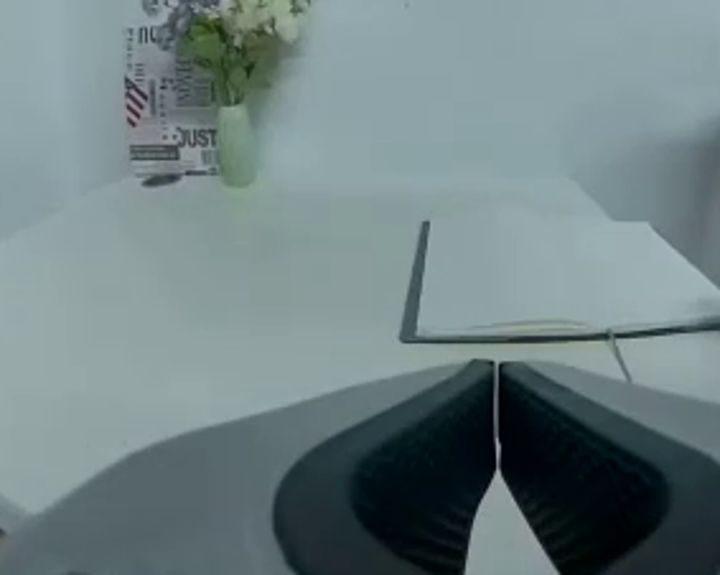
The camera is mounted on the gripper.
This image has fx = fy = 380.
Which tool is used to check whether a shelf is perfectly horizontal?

A spirit level

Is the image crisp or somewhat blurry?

Somewhat blurry

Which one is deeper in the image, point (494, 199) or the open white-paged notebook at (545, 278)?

Point (494, 199).

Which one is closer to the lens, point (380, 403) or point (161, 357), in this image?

Point (380, 403).

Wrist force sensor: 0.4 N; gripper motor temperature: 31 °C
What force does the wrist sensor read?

0.4 N

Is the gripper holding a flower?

No, it isn't

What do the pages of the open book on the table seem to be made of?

They seem to be made of paper.

